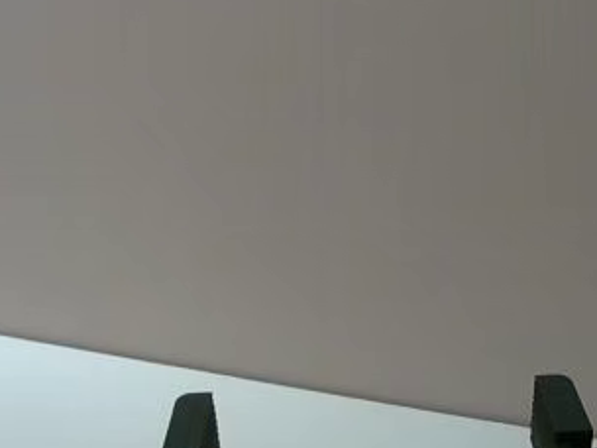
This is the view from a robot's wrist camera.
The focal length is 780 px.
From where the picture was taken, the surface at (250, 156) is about 0.401 m away.
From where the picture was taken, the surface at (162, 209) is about 0.436 m away.
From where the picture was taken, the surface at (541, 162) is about 0.344 m away.
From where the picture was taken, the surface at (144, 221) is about 0.444 m away.
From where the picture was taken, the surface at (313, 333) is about 0.432 m away.
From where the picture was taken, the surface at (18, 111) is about 0.445 m away.
